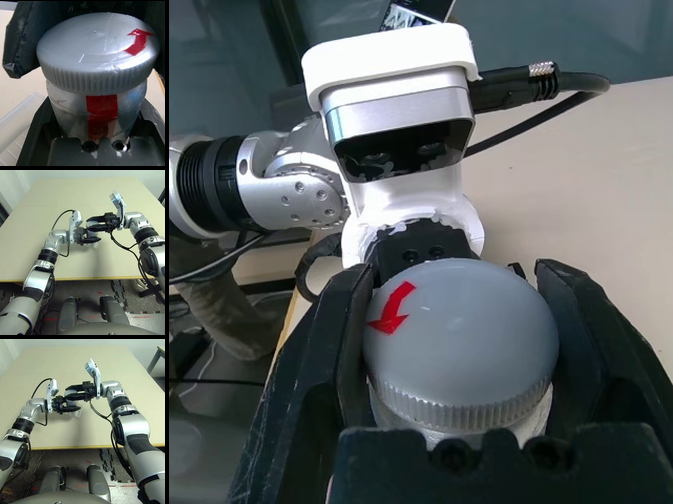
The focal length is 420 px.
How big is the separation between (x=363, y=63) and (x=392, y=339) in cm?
8.2

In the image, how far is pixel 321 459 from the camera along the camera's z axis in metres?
0.078

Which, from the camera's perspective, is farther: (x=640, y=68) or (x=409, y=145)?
(x=640, y=68)

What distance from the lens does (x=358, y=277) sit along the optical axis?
114mm

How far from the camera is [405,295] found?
115 mm

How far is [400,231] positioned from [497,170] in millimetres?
354

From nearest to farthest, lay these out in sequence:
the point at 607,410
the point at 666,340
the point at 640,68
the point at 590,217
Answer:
the point at 607,410, the point at 666,340, the point at 590,217, the point at 640,68

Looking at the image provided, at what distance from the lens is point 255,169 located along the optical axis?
221 mm

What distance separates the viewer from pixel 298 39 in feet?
3.543

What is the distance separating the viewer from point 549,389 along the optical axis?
0.339 feet

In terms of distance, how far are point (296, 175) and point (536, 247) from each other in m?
0.246

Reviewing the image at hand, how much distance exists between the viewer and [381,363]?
4.00 inches

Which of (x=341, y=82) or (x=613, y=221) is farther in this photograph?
(x=613, y=221)

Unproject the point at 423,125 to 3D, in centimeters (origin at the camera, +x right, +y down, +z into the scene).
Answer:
(0.1, -3.9, 12.8)

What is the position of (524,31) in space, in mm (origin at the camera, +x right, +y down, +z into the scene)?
(279, -599, 1111)

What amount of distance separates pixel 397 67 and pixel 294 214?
126mm

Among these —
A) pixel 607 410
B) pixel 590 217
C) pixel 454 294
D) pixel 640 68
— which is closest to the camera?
pixel 607 410

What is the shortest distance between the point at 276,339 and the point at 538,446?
1.070 meters

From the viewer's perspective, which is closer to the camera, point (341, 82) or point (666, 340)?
point (341, 82)

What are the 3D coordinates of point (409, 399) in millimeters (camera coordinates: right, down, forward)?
(-3, 34, 95)

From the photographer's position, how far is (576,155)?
49.8 centimetres

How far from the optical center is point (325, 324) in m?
0.092

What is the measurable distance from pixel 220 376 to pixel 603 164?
95.0 cm
